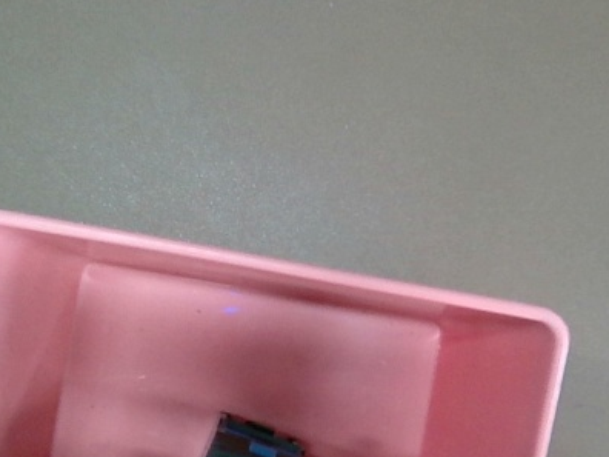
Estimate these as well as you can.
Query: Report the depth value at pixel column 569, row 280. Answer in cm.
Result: 21.7 cm, roughly.
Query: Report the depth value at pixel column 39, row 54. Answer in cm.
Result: 20.6 cm, roughly.
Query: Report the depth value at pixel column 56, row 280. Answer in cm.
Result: 17.9 cm, roughly.
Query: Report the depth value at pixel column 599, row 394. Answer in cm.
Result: 21.6 cm, roughly.
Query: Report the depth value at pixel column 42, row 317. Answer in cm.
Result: 17.3 cm, roughly.
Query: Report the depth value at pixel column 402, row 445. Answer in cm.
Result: 20.6 cm, roughly.
